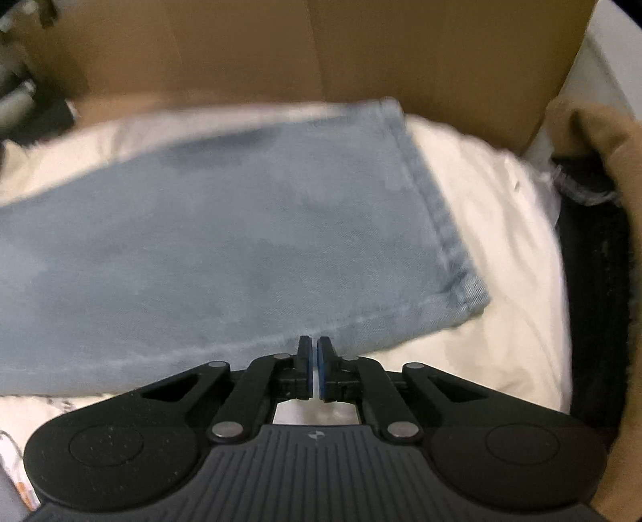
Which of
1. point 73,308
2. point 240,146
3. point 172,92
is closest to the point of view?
point 73,308

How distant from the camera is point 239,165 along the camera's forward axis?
0.770 feet

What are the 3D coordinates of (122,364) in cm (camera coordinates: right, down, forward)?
(-13.4, 6.6, 16.4)

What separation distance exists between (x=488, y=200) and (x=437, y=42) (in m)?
0.143

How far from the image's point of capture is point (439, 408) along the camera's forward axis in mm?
60

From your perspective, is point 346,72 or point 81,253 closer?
point 81,253

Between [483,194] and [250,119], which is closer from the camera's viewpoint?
[483,194]

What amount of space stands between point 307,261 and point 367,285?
0.042 meters

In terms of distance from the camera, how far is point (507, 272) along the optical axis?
18.5 cm

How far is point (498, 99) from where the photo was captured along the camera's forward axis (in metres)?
0.204

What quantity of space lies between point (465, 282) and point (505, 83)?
186mm

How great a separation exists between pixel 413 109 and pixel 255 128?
159 mm

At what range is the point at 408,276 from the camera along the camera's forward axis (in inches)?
7.26

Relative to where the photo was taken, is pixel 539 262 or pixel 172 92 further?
pixel 172 92

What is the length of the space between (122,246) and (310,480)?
0.766ft

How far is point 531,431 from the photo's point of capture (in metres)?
0.045

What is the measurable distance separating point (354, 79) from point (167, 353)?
29.0cm

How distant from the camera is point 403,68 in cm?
22.0

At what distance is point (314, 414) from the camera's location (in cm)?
15.3

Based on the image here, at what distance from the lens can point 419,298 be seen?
17.8cm

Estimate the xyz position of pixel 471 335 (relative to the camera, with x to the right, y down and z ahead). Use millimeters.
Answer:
(99, 43, 169)

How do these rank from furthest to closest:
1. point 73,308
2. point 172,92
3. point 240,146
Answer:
point 172,92, point 240,146, point 73,308

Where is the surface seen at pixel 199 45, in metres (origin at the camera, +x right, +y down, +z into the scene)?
(-0.142, -0.268, 0.260)
